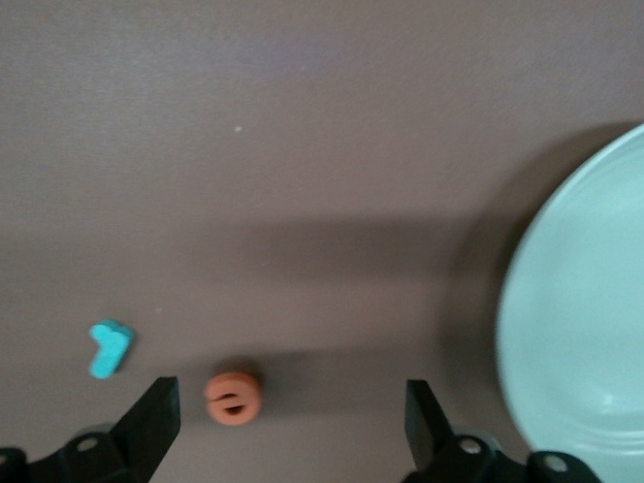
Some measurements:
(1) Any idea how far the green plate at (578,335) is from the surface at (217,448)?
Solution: Roughly 19.9 centimetres.
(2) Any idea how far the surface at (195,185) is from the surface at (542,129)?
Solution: Roughly 16.5 centimetres.
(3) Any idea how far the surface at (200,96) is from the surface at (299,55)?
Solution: Roughly 4.7 centimetres.
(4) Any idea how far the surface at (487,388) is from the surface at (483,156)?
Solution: Roughly 12.2 centimetres.
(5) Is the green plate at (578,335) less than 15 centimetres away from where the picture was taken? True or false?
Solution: false
